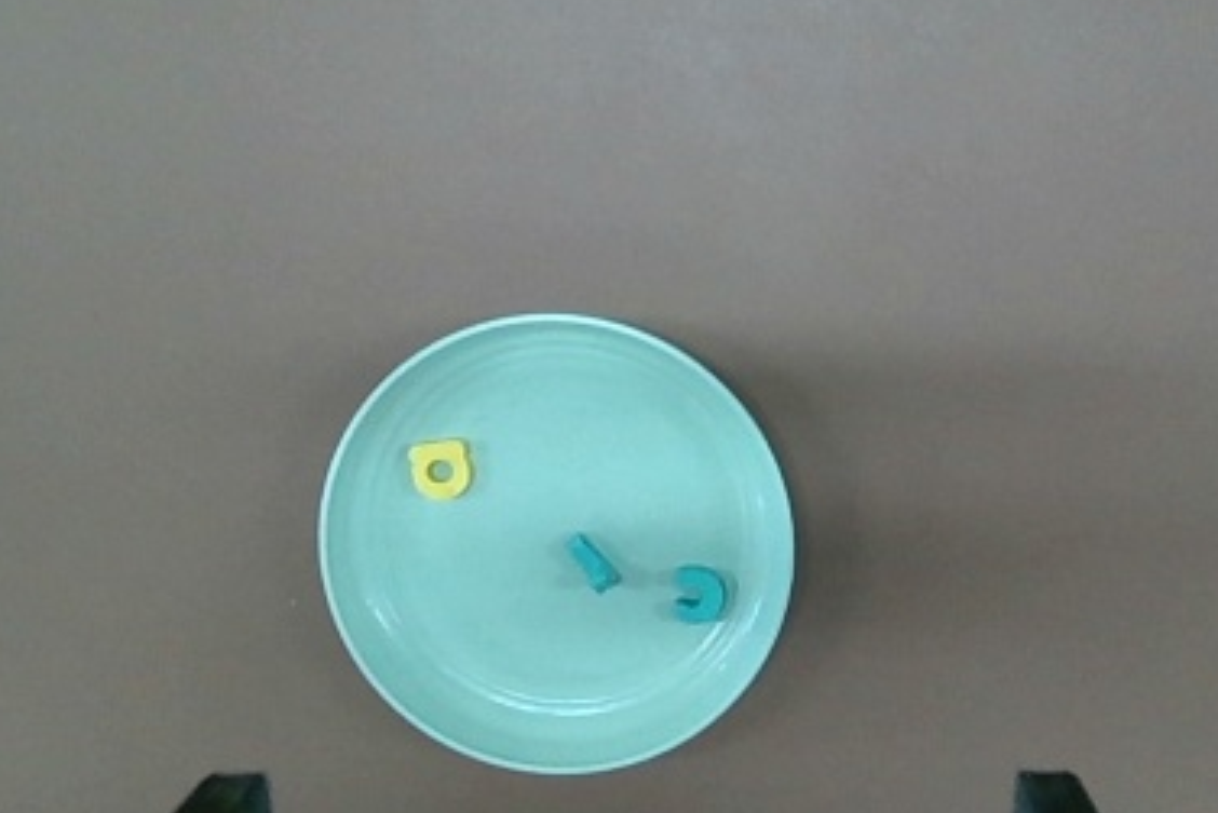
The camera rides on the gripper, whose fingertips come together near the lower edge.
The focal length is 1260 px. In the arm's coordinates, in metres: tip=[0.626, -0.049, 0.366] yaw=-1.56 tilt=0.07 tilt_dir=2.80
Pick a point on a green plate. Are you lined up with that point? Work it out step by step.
Green plate: at (523, 668)
Spot straight below the gripper: (724, 334)
Error right in the picture ≈ -0.091 m
Error up in the picture ≈ -0.144 m
Picture right, in the arm's axes = (cos(yaw), sin(yaw)) = (cos(-1.56), sin(-1.56)) = (0.011, -1.000)
Picture up, in the arm's axes = (-sin(yaw), cos(yaw)) = (1.000, 0.011)
Move = error right · picture right + error up · picture up = -0.091 · (0.011, -1.000) + (-0.144) · (1.000, 0.011) = (-0.145, 0.089) m
New position = tip + move = (0.626, -0.049) + (-0.145, 0.089) = (0.481, 0.040) m
Length of the move = √((-0.145)² + 0.089²) = 0.170 m
Lined up (within 0.02 m)? 0.170 ≥ 0.02, so no
